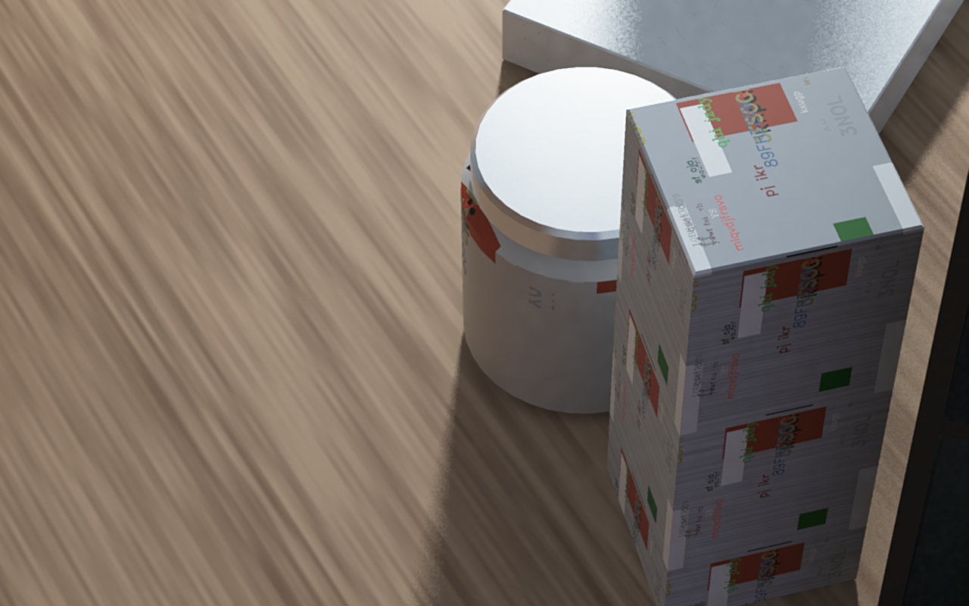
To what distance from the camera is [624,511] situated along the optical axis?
2.997 feet

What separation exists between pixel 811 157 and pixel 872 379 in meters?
0.081

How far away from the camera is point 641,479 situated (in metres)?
0.873

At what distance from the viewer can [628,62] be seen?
102.4cm

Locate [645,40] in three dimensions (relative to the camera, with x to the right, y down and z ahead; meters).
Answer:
(0.065, -0.106, 1.029)

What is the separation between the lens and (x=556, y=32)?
1.033 m

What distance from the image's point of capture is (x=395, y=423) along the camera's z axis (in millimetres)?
944

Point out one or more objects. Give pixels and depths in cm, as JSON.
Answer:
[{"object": "box", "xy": [755, 335], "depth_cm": 77.2}]

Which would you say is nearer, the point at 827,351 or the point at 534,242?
the point at 827,351

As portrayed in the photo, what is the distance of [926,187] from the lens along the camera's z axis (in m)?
1.016

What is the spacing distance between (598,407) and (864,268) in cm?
19.6

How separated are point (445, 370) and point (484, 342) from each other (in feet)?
0.098

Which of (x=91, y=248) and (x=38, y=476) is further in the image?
(x=91, y=248)

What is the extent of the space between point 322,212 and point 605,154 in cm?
16.1

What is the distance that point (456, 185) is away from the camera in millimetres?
1019

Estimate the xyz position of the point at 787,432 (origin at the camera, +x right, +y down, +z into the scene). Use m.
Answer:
(0.097, 0.041, 0.816)

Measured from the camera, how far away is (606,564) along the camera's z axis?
2.965 ft

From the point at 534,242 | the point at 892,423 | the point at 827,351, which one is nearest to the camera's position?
the point at 827,351
